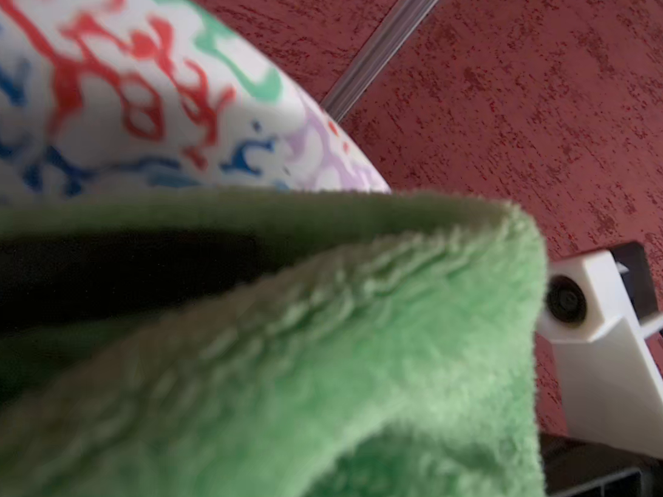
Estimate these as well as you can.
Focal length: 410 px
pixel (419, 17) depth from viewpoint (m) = 0.65
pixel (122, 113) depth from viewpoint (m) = 0.08
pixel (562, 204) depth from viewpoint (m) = 0.57
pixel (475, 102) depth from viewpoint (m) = 0.62
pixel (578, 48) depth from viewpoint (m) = 0.53
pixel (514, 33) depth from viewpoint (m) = 0.58
